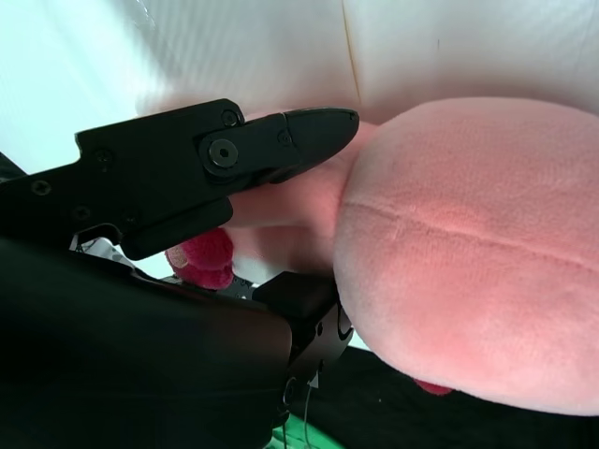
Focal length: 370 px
Question: Need depth of the surface at (430, 78) from the camera. No need to be exact. Tell me briefly.
Answer: About 0.15 metres.

Question: Depth estimate for the doll at (468, 282), please. No need to be exact. Answer in a sentence.
Answer: It's roughly 0.09 metres from the lens.

Question: Between the surface at (223, 175) and the surface at (142, 312), which is further from where the shot was taken? Answer in a sentence.
Answer: I think the surface at (223, 175).

Question: Who's closer to the camera, the surface at (246, 162) or the surface at (89, 94)? Answer in a sentence.
Answer: That would be the surface at (246, 162).

Question: How far back from the lens is the surface at (317, 413)? No need to be exact. Tell me briefly.
Answer: Close to 0.73 metres.

Question: What is the distance between the camera and the surface at (212, 347)? No need to be exact. Answer in a sentence.
Answer: It's roughly 0.07 metres from the lens.

